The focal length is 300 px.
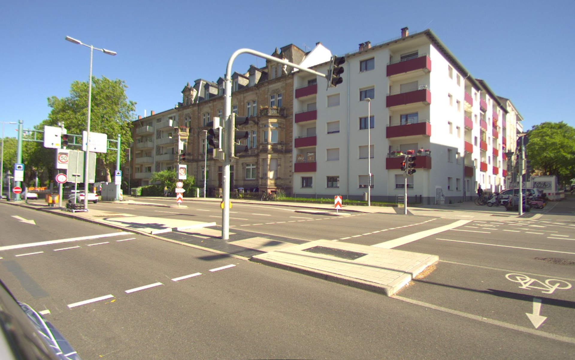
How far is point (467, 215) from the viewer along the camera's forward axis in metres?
16.9

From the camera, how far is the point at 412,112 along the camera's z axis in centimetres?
2700

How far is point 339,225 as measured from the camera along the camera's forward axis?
1185 cm

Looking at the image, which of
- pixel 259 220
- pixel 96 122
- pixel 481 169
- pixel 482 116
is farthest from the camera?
pixel 96 122

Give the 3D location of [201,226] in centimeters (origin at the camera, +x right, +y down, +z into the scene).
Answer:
(-272, 155, 1003)

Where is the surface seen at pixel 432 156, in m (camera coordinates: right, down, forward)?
(13.13, -1.92, 26.23)

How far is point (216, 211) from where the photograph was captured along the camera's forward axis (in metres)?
21.7

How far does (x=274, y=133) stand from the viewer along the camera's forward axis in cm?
3573

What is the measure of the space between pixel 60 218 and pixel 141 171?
47927mm

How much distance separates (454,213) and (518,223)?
16.3 feet

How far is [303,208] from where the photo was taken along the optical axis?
80.8 ft

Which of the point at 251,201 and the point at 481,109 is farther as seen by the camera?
the point at 481,109

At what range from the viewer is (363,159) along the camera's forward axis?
28.4 m

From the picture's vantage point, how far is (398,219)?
15.3 metres

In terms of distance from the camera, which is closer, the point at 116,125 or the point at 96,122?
the point at 96,122

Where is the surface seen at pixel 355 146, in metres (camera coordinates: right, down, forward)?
(7.03, -3.06, 29.00)

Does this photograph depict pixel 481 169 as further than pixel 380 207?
Yes

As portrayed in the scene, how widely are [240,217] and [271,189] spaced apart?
1768cm

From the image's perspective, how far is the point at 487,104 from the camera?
145 ft

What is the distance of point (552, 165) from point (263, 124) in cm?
6378

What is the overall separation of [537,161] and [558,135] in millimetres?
6715

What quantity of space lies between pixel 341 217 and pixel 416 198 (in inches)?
450

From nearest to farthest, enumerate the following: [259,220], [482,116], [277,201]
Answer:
[259,220]
[277,201]
[482,116]
